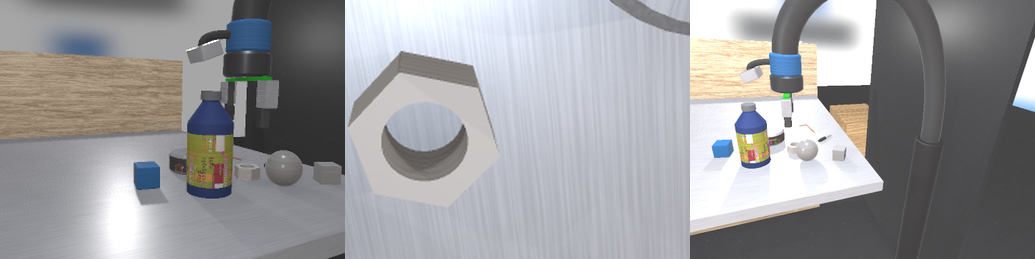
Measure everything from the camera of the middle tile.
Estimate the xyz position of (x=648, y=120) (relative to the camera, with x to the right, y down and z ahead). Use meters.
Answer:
(0.041, -0.003, 0.222)

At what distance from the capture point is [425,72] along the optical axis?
0.189m

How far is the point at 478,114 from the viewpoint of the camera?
0.628 ft

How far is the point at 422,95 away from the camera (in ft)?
0.613

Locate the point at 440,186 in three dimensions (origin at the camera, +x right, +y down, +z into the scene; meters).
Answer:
(-0.023, 0.017, 0.199)

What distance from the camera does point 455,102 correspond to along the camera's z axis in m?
0.189

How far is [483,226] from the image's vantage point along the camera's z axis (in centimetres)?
23.0

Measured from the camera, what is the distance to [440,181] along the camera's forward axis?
7.80 inches

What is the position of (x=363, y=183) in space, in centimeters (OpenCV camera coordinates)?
(-5.0, 1.8, 21.8)

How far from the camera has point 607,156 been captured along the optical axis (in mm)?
225

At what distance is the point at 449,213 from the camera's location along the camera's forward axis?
0.742 ft

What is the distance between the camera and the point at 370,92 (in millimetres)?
196
